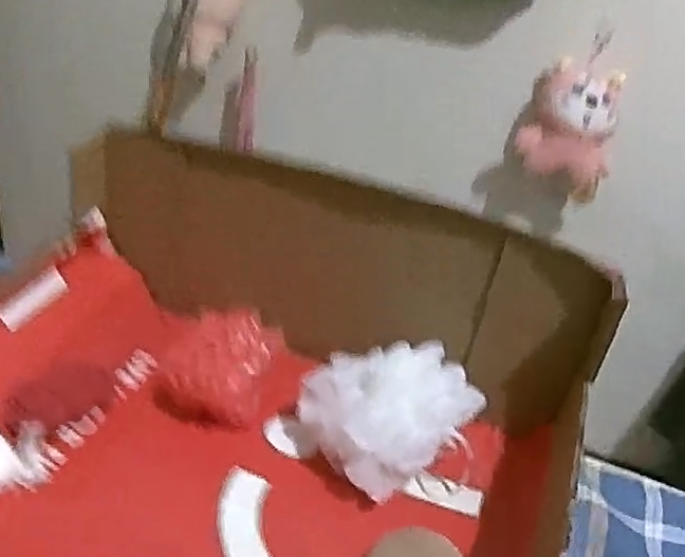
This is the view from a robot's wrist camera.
camera range to the point at [140, 456]: 348 millimetres
depth at the point at [554, 434]: 371 millimetres
camera depth of the point at [383, 179]: 1319 millimetres
